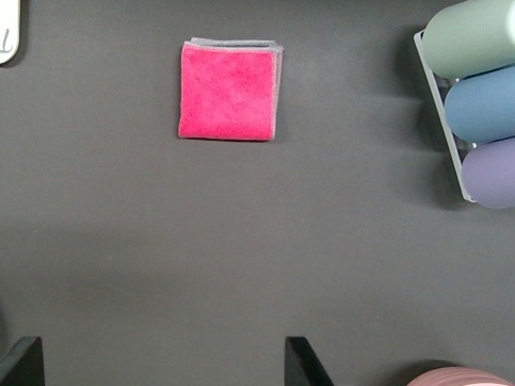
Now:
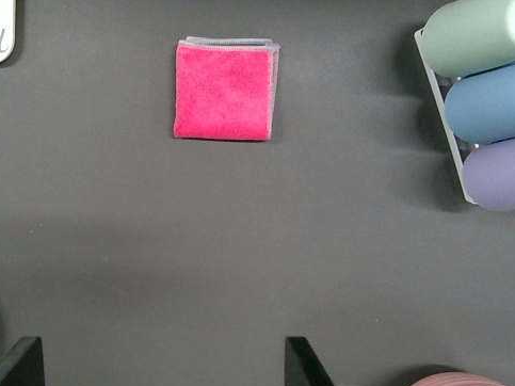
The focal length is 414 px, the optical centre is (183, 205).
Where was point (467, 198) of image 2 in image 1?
[465, 197]
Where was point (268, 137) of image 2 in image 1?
[272, 137]
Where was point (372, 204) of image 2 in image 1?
[373, 202]
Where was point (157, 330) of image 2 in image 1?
[161, 329]
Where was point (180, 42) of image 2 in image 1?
[185, 43]
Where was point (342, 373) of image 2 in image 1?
[342, 372]
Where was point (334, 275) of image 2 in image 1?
[336, 273]
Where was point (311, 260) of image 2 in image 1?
[314, 258]
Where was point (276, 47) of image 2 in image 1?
[280, 48]
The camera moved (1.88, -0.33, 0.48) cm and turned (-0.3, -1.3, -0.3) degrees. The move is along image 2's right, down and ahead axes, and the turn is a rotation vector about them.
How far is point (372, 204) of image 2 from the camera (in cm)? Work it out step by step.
Match in image 1: (373, 202)
Lens distortion: small
Without the rotation = (373, 202) rotated by (0.3, 1.3, 0.3) degrees = (385, 201)
Parallax in x = 385 - 372 = 13 px
Pixels from centre = 385 - 183 = 202 px
Depth = (focal length * move right - pixels from centre * move ahead) / parallax = (414 * 1.88 - 202 * 0.48) / 13 = (778.32 - 96.96) / 13 = 681.36 / 13 = 52.4 cm
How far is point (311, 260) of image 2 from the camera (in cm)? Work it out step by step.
Match in image 1: (314, 258)
Lens distortion: small
Without the rotation = (314, 258) rotated by (0.3, 1.3, 0.3) degrees = (324, 257)
Parallax in x = 324 - 311 = 13 px
Pixels from centre = 324 - 183 = 141 px
Depth = (focal length * move right - pixels from centre * move ahead) / parallax = (414 * 1.88 - 141 * 0.48) / 13 = (778.32 - 67.68) / 13 = 710.64 / 13 = 54.7 cm
